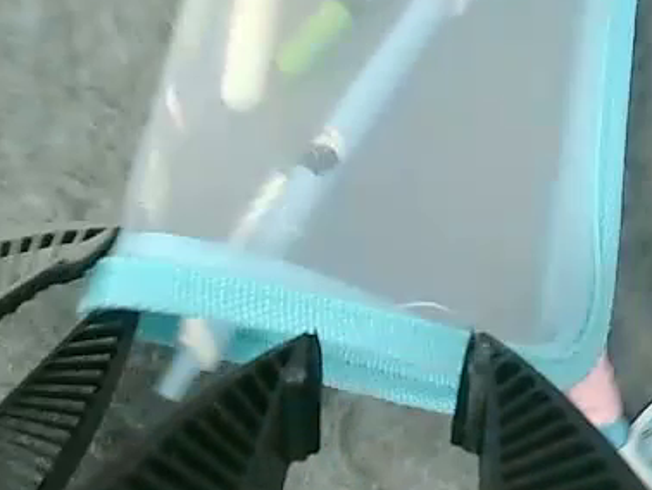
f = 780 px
<question>Say the depth of the stationery near (383, 49). Tell me briefly.</question>
<answer>Around 10.2 inches.</answer>
<question>The spot at pixel (440, 271) from the stationery near (383, 49), distance? Tell me briefly.</question>
<answer>Estimated: 3.0 inches.</answer>
<question>From this vantage point, how far off is the spot at pixel (254, 171)? Tell me briefly.</question>
<answer>The camera is 10.1 inches from the spot at pixel (254, 171).</answer>
<question>distance from camera to the spot at pixel (440, 271)? Tell me briefly.</question>
<answer>Roughly 10.0 inches from the viewpoint.</answer>
<question>Quick one: depth of the spot at pixel (306, 144)? Tell me briefly.</question>
<answer>About 10.1 inches from the camera.</answer>
<question>Less than 3 inches between the lens and the spot at pixel (247, 456)? (yes/no)</question>
<answer>No</answer>
<question>Estimate depth: the spot at pixel (554, 94). Tell me briefly.</question>
<answer>Estimated at 10.1 inches.</answer>
